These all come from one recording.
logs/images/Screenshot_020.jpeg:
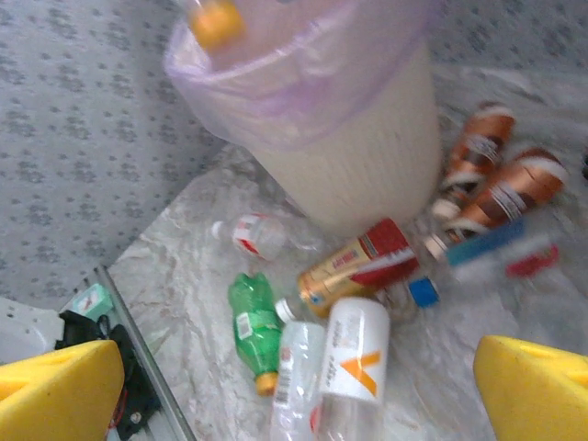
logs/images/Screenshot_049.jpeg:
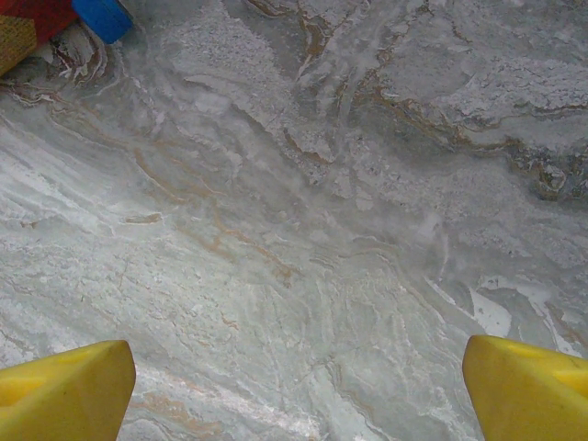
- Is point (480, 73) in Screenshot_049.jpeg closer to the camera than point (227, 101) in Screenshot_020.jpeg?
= Yes.
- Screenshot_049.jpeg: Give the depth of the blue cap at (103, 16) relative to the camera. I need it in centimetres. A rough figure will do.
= 22
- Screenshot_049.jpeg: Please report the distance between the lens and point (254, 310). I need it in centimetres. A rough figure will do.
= 23
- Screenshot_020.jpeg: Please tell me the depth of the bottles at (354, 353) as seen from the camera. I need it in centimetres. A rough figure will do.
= 36
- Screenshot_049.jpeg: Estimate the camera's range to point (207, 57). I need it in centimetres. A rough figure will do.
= 25
